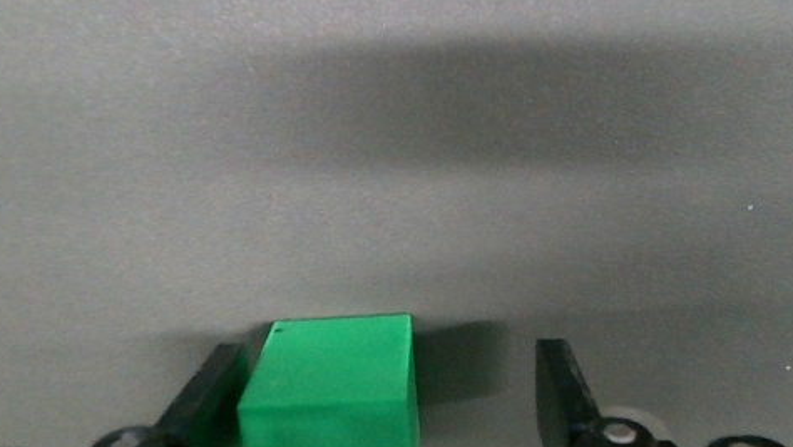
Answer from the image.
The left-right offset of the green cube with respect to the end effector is 1.1 cm to the left.
